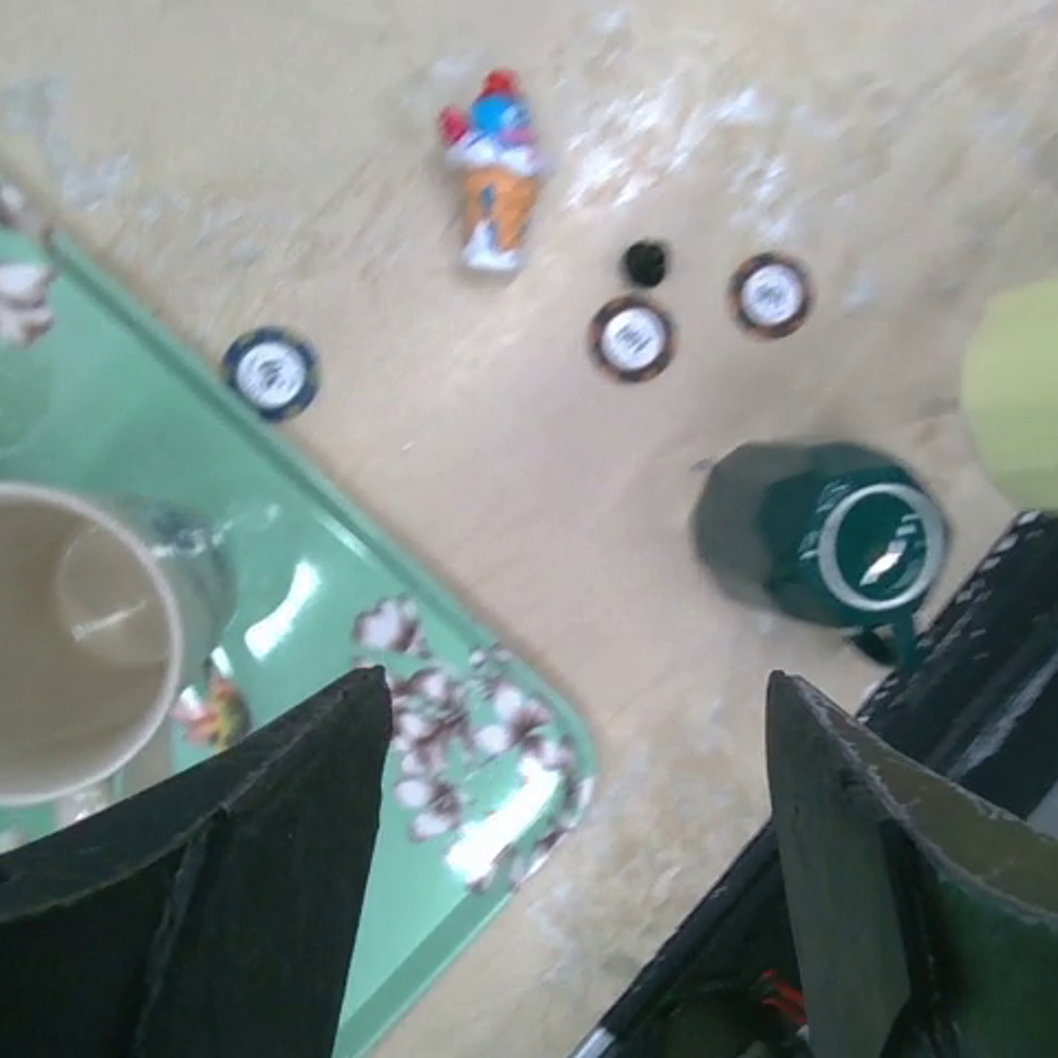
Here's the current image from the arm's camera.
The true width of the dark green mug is 0.070 meters.
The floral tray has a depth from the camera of 0.391 meters.
